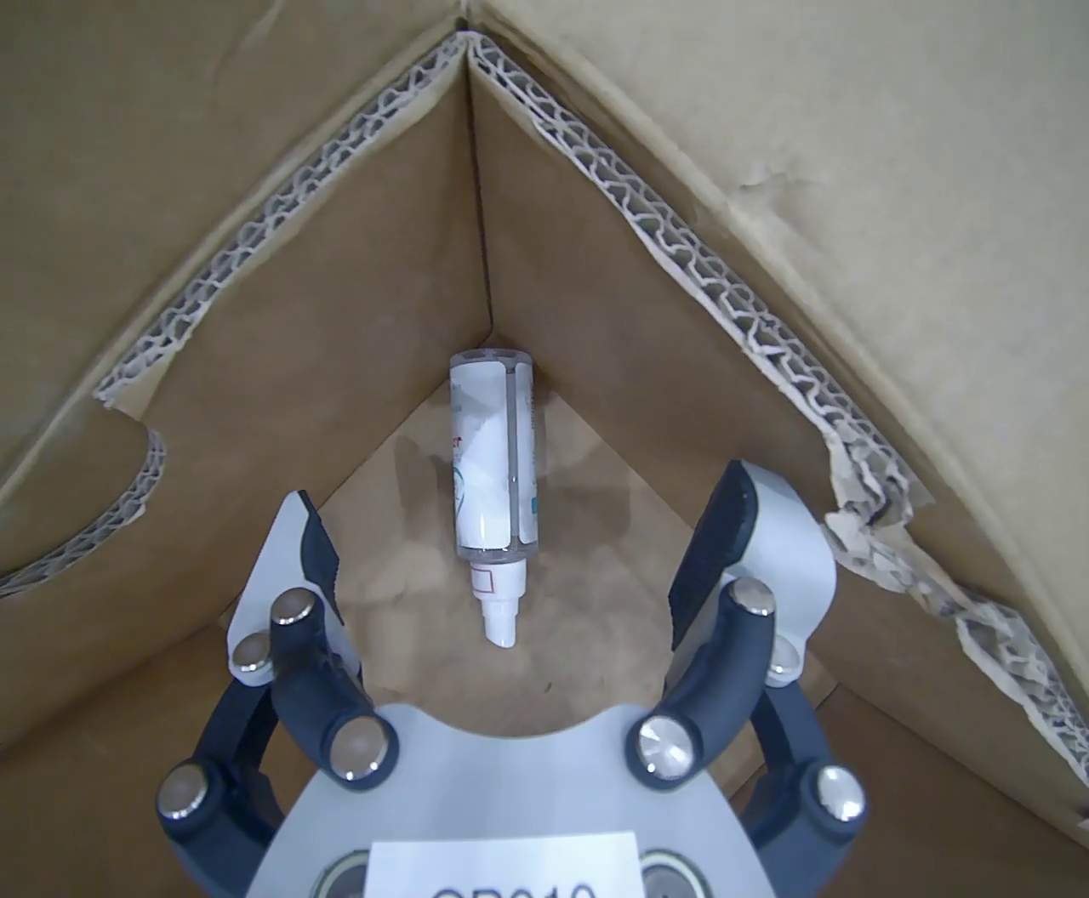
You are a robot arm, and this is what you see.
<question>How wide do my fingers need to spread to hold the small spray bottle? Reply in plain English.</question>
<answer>3.7 centimetres wide.</answer>
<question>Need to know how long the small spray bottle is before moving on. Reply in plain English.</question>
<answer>I'd put the small spray bottle at 14.2 centimetres.</answer>
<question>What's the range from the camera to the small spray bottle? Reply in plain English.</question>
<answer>Close to 17.6 centimetres.</answer>
